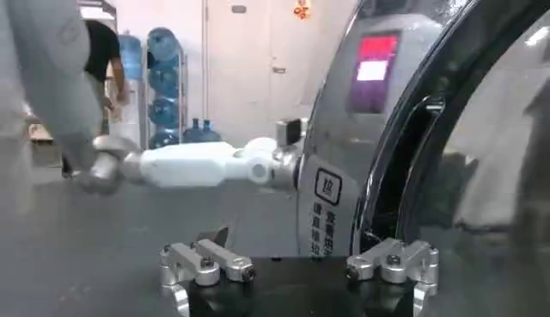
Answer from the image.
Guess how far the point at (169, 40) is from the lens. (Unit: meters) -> Roughly 3.37 metres from the viewpoint.
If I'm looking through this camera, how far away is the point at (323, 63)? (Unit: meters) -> It's roughly 1.70 metres from the lens.
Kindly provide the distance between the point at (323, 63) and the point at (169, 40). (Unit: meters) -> 2.45 metres or so.
